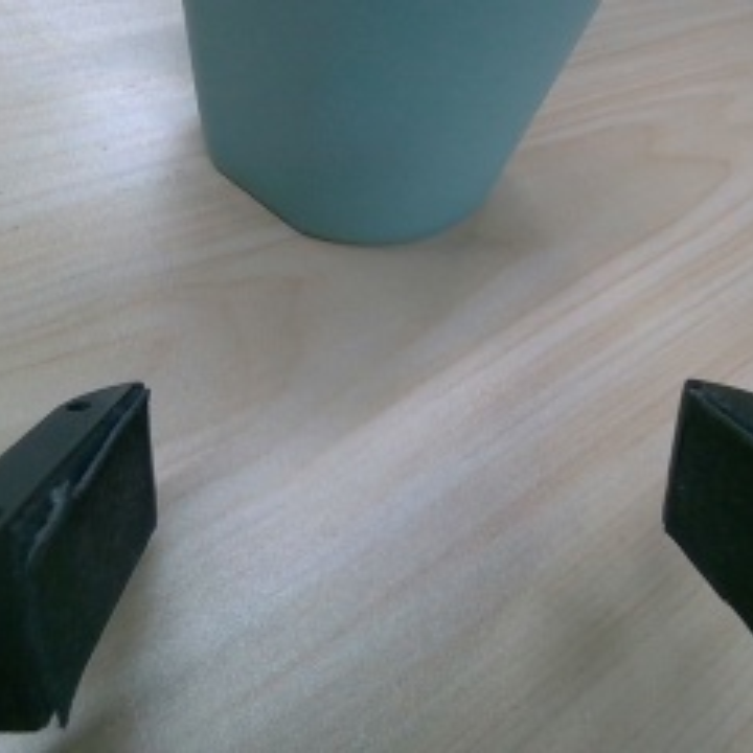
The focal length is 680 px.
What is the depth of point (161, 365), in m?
0.124
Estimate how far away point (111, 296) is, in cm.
13.0
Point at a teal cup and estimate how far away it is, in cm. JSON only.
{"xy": [371, 98], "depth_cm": 12.1}
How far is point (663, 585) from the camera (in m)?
0.117
